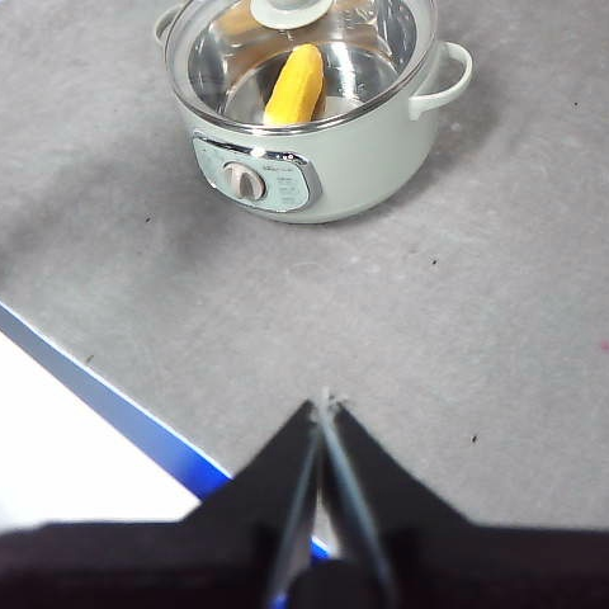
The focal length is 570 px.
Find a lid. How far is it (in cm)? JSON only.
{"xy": [225, 60], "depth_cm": 56.6}
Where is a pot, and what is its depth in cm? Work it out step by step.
Pixel: (326, 168)
Edge pixels: (182, 111), (438, 111)
Size in pixels = 438 − 182 = 256 px
Physical size ≈ 21.9 cm
Depth = focal length × physical size / size in pixels = 570 × 21.9 / 256 = 48.8 cm
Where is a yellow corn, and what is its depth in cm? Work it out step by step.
Pixel: (296, 94)
Edge pixels: (276, 79), (318, 94)
Size in pixels = √((318 − 276)² + (94 − 79)²) = 45 px
Physical size ≈ 4.1 cm
Depth = focal length × physical size / size in pixels = 570 × 4.1 / 45 = 51.9 cm
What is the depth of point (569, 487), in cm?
41.8
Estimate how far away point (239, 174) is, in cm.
48.0
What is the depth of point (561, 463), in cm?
42.6
